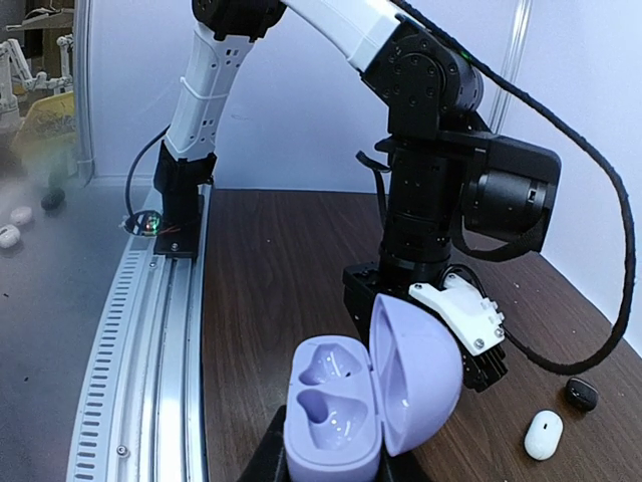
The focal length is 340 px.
Prompt: depth check: the point at [373, 281] beyond the point at [298, 117]? True or false?
Response: false

Prompt: Could you figure out which of the point at [576, 299] and the point at [229, 444] is farther away?
Response: the point at [576, 299]

Prompt: Find the difference in distance from the camera, the point at [176, 61] versus the point at [522, 393].
Response: about 22.9 cm

Prompt: Give the 3D distance separating the point at [373, 281] and the point at [176, 61].
Response: about 60.3 cm

Prompt: How much distance separates the camera from the point at [61, 70]?
Response: about 82.5 cm

Prompt: Report the point-to-point distance between the point at [576, 299] and the point at [298, 117].
Response: about 69.4 cm

